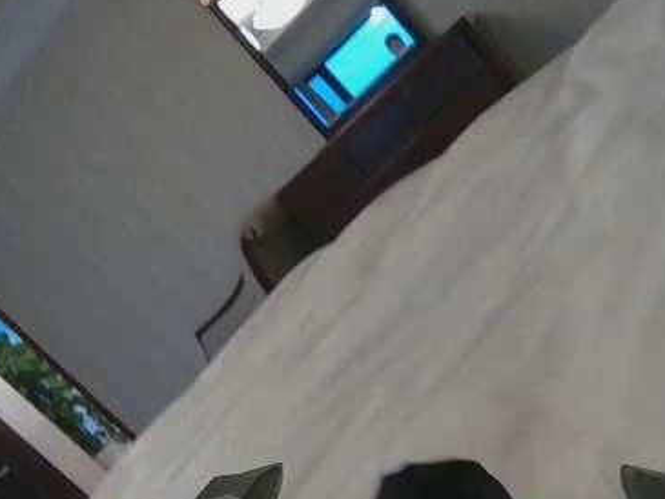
1. Going by depth from the camera, is the spot at <44, 215> the nearer one relative to the spot at <190, 10>? Answer yes or no.
No
2. Need depth of the spot at <436, 62> from the camera. Roughly is fine.
About 2.9 m
3. What is the distance between the camera and the spot at <503, 53>? Roughly is fine.
About 3.1 m
4. Distance to the spot at <99, 57> exceeds distance to the spot at <593, 73> by how much? Roughly is fine.
About 3.0 m
5. how far the spot at <44, 215> from the spot at <99, 57>
Roughly is fine.
About 1.0 m
6. What's the depth of the spot at <274, 257> in this frame? Roughly is fine.
About 3.2 m
